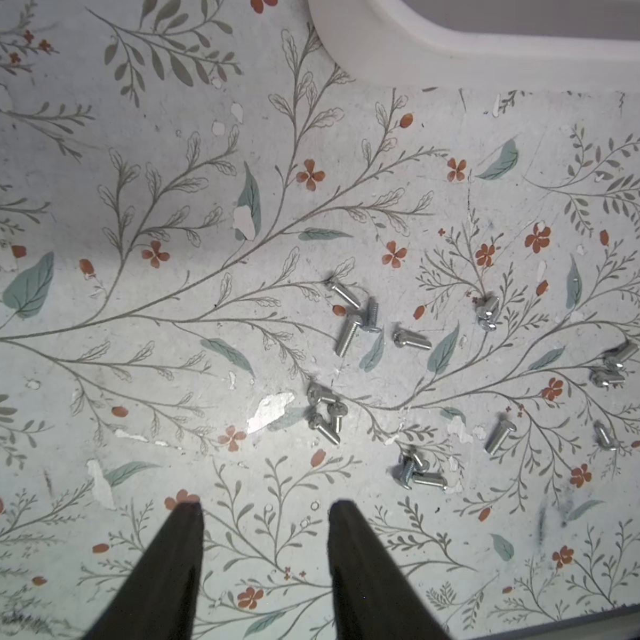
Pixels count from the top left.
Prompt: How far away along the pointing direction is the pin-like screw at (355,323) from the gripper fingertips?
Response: 0.111 m

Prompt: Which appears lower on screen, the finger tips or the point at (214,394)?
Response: the finger tips

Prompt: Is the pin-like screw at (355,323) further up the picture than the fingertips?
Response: yes

